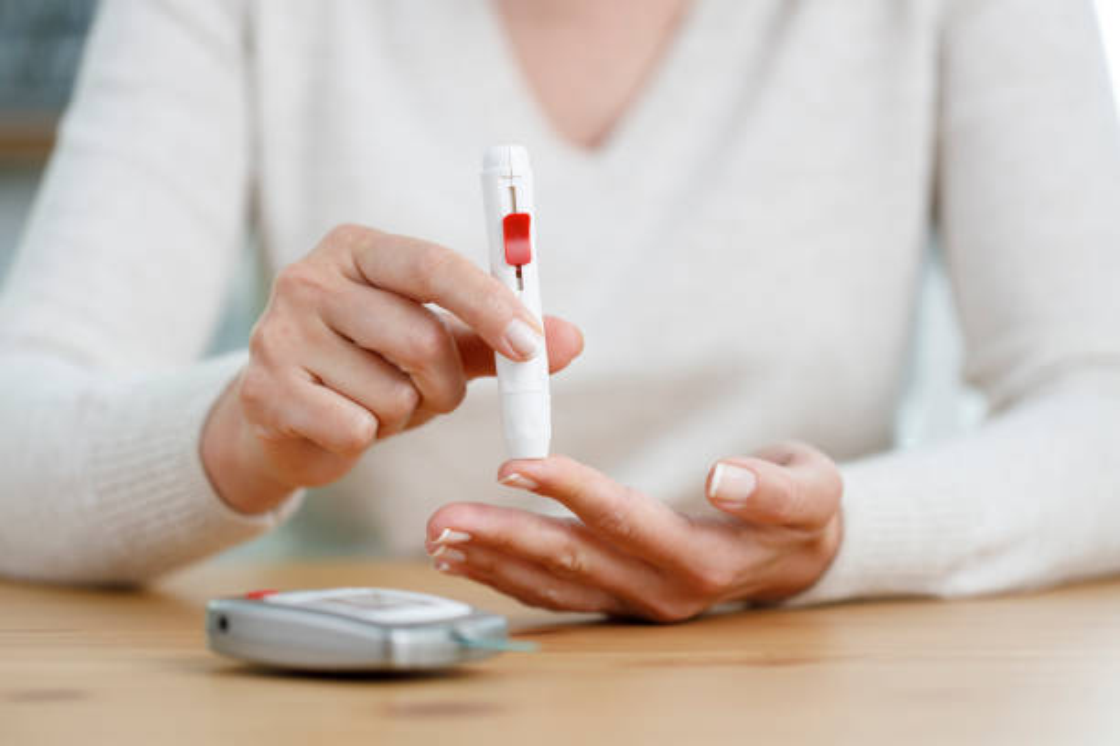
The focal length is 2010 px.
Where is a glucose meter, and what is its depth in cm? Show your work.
Position in the image: (354, 629)
Endpoints: (207, 626), (522, 648)
Span in pixels = sqrt((522 - 207)**2 + (648 - 626)**2) = 316 px
Real span ~ 9.0 cm
Distance = focal length * real span / span in pixels = 2010 * 9.0 / 316 = 57.2 cm
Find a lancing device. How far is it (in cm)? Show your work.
Position in the image: (526, 287)
Endpoints: (504, 145), (529, 456)
Span in pixels = sqrt((529 - 504)**2 + (456 - 145)**2) = 312 px
Real span ~ 10.0 cm
Distance = focal length * real span / span in pixels = 2010 * 10.0 / 312 = 64.4 cm
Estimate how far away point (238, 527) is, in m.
0.805
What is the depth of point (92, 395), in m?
0.853
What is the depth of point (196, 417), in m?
0.797
